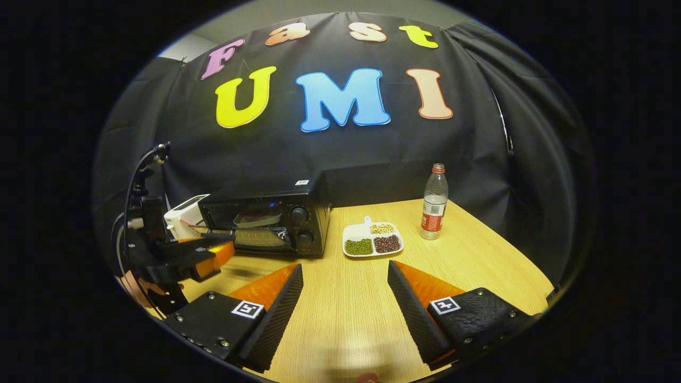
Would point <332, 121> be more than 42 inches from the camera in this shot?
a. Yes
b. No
b
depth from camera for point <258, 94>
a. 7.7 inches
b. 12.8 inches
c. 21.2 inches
c
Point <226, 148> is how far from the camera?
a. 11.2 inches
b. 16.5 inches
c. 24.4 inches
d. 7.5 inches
c
